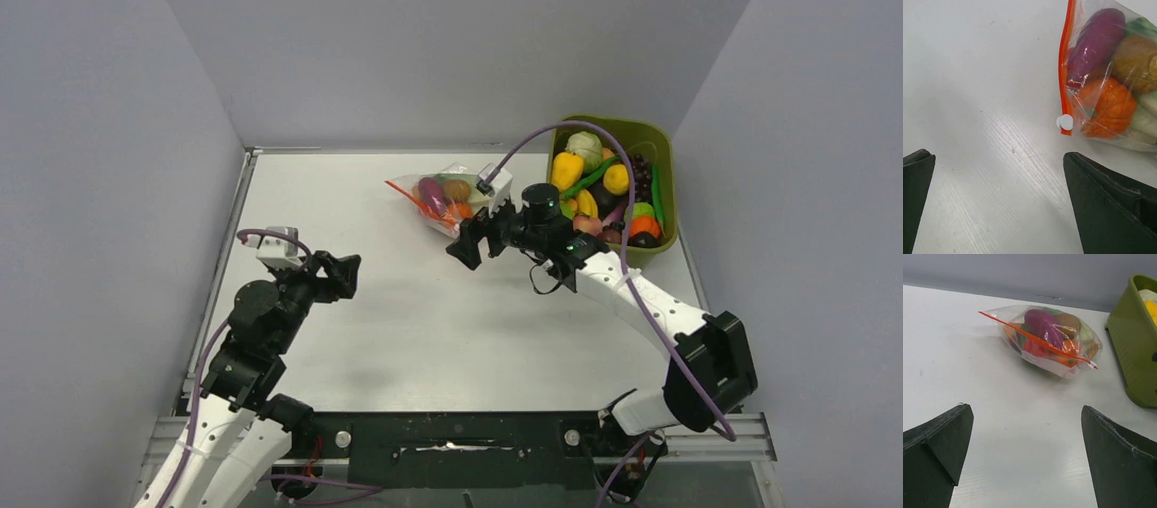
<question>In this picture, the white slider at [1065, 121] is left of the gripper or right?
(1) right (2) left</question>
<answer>1</answer>
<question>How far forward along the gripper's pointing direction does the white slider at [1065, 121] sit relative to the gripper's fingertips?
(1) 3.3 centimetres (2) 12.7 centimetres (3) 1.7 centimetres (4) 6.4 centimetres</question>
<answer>4</answer>
